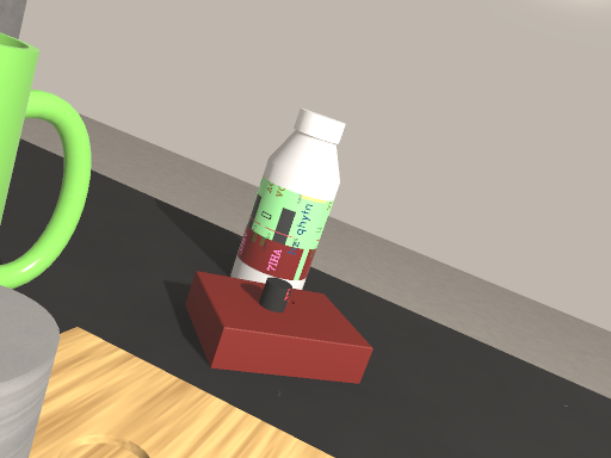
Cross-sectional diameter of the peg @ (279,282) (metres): 0.014 m
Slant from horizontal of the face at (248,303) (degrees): 0 deg
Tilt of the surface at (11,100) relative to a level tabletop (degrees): 90 deg
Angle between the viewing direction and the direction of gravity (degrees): 77 deg
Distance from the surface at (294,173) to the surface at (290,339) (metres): 0.115 m
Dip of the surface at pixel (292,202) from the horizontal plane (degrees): 90 deg
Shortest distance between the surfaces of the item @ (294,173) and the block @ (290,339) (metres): 0.027 m
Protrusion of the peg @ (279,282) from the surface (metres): 0.013 m
